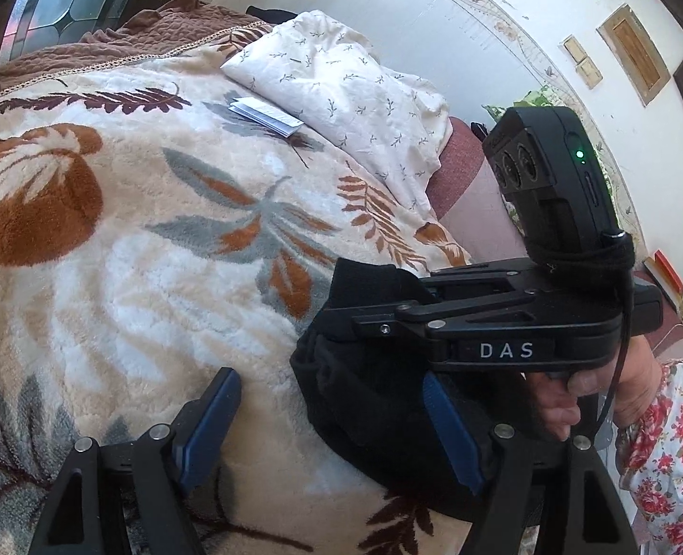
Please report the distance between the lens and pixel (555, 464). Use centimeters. About 5.2 cm
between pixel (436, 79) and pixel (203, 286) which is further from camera Pixel (436, 79)
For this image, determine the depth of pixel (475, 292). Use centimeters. About 15.9 cm
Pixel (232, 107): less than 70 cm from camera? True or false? True
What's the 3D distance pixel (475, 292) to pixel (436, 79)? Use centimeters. About 76.6 cm
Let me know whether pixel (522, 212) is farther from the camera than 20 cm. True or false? False
